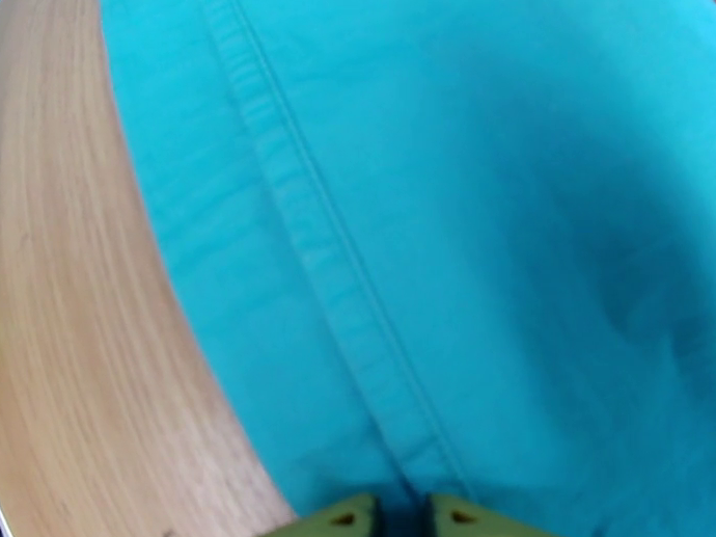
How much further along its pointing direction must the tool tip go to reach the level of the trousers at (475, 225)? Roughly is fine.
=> approx. 4 centimetres
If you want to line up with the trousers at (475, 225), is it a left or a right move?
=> right
